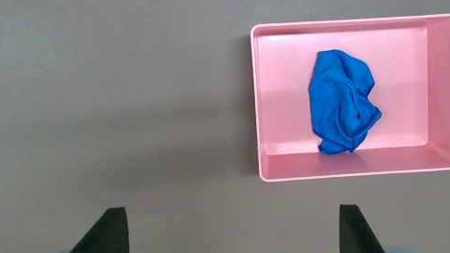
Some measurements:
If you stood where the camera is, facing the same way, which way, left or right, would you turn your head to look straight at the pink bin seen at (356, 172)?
right
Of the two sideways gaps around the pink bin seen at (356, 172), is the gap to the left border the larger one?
yes
